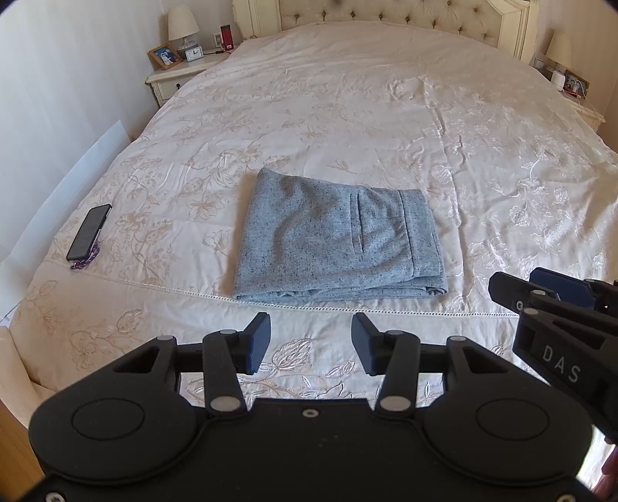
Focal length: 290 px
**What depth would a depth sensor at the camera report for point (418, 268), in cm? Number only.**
36.8

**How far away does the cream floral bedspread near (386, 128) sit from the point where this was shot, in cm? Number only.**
62.8

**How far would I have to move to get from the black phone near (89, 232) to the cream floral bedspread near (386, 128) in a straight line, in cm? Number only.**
73.4

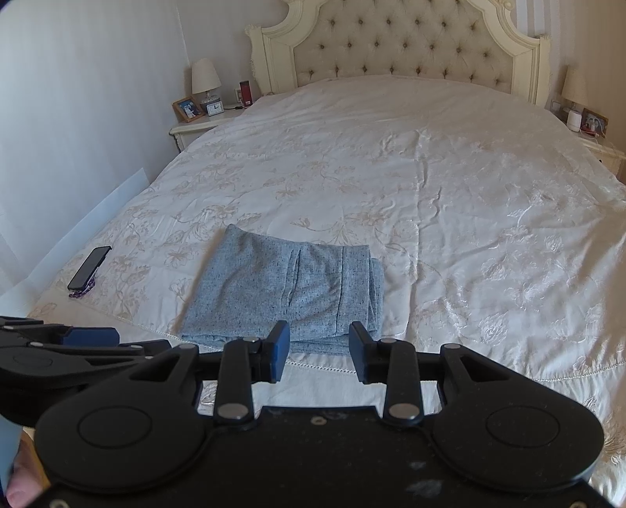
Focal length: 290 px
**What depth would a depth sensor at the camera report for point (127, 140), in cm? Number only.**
135.3

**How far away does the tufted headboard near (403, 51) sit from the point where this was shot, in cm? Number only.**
134.1

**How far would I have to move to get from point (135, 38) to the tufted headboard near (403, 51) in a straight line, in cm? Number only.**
160.8

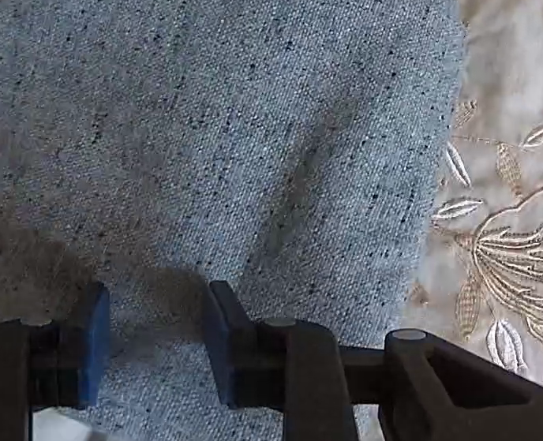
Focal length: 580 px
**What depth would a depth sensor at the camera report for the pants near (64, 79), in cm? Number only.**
15.6

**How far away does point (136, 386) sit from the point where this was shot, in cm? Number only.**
13.9

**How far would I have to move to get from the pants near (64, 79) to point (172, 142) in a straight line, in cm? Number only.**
3.8

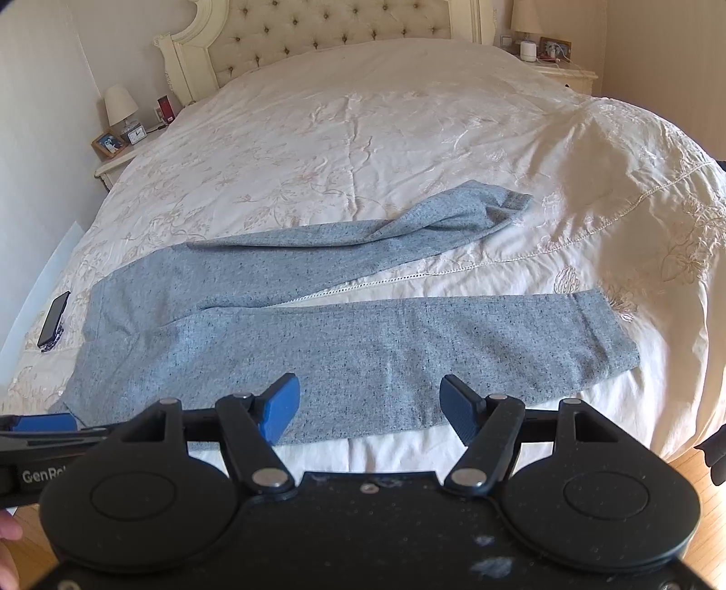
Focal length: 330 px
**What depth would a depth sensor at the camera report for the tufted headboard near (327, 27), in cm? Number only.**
138.0

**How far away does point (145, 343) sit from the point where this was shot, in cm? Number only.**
43.4

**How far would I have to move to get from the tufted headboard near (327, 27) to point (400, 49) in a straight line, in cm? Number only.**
50.5

